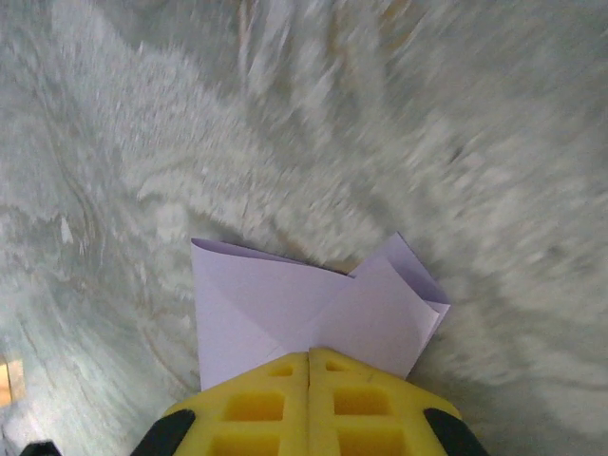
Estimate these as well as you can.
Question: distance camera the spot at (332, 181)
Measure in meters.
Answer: Around 0.085 m

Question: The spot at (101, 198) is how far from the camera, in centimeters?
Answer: Around 18.1 cm

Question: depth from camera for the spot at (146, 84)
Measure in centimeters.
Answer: Around 13.6 cm

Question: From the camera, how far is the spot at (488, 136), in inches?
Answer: Around 2.4 in

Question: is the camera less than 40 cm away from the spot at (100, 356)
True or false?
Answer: True

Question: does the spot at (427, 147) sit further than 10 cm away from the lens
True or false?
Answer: False

